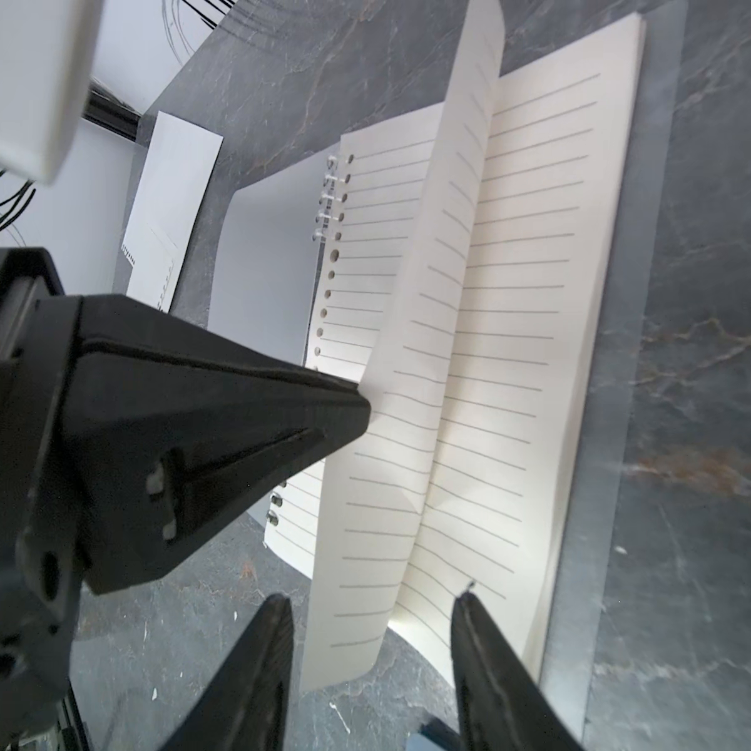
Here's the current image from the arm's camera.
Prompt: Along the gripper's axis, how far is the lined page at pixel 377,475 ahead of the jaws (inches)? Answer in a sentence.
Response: The approach-axis offset between the TCP and the lined page at pixel 377,475 is 2.2 inches.

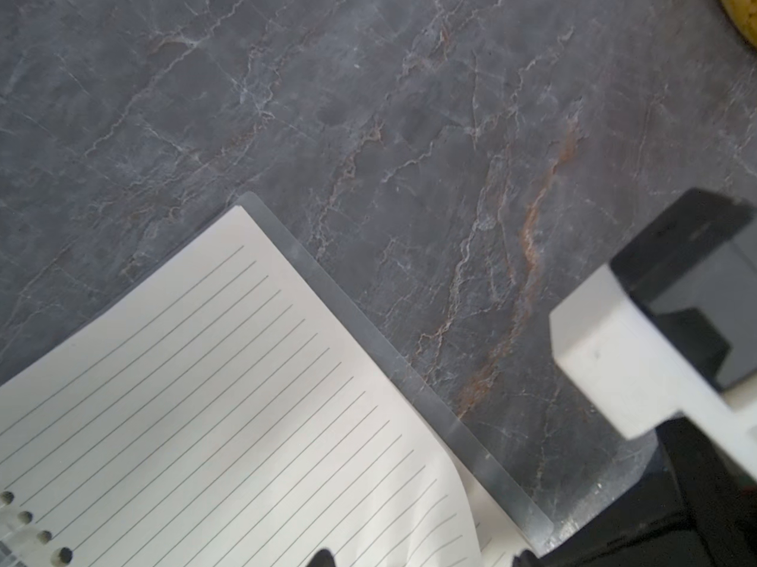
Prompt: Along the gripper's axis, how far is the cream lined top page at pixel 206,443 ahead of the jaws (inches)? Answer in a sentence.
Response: The approach-axis offset between the TCP and the cream lined top page at pixel 206,443 is 2.7 inches.

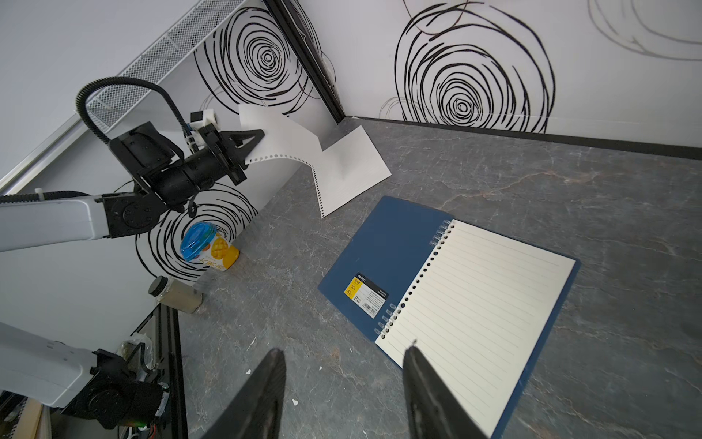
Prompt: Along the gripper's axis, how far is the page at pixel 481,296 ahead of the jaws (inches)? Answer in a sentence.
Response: The approach-axis offset between the TCP and the page at pixel 481,296 is 6.6 inches.

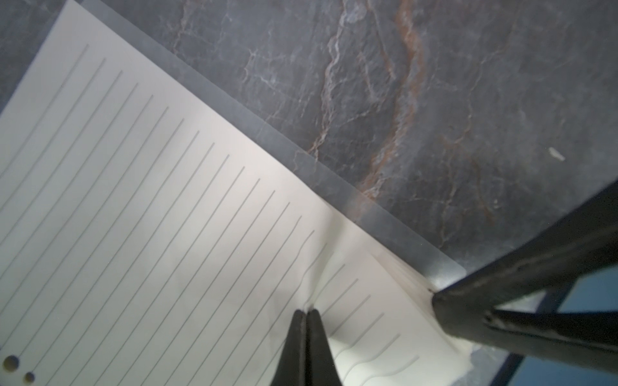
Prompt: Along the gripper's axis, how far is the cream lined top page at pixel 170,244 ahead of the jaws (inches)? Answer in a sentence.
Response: The approach-axis offset between the TCP and the cream lined top page at pixel 170,244 is 0.6 inches.

